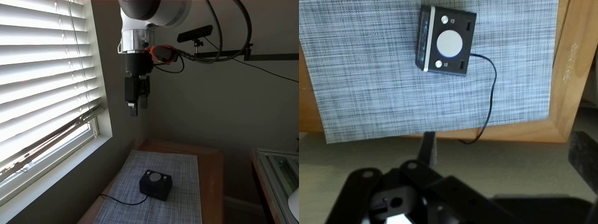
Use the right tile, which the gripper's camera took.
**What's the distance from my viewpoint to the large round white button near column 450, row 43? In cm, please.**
38.2 cm

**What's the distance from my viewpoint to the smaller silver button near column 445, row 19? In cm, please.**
37.1 cm

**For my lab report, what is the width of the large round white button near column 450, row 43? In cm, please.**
4.1 cm

